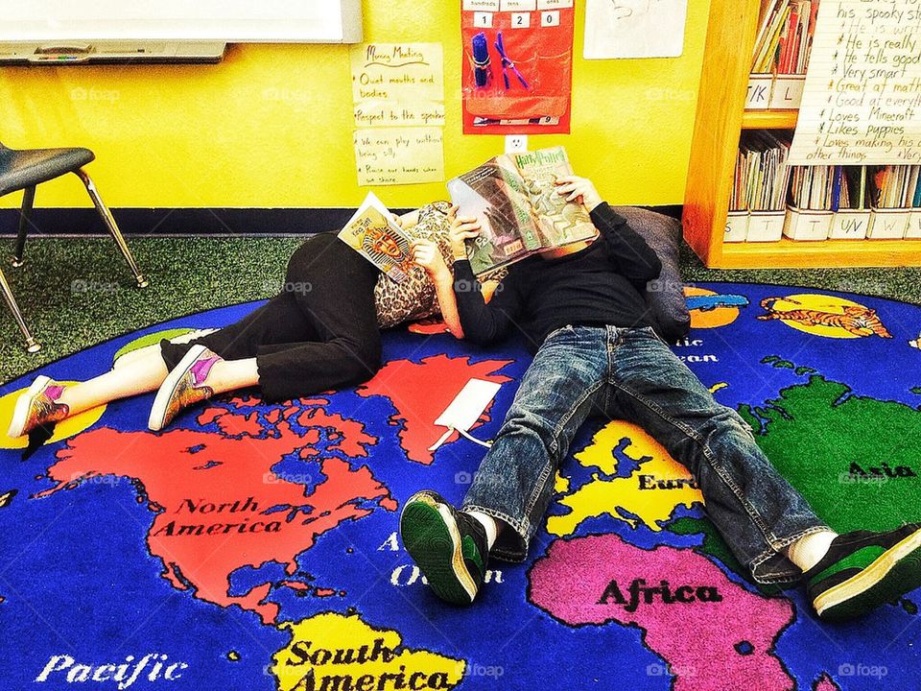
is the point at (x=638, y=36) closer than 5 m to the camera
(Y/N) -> Y.
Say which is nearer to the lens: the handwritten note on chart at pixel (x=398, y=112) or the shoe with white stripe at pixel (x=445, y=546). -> shoe with white stripe
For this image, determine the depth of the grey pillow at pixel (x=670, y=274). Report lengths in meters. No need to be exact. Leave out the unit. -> 2.97
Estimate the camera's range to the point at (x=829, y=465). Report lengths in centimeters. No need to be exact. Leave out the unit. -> 237
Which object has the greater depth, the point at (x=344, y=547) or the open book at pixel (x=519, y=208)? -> open book at pixel (x=519, y=208)
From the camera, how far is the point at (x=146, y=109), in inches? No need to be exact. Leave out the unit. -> 146
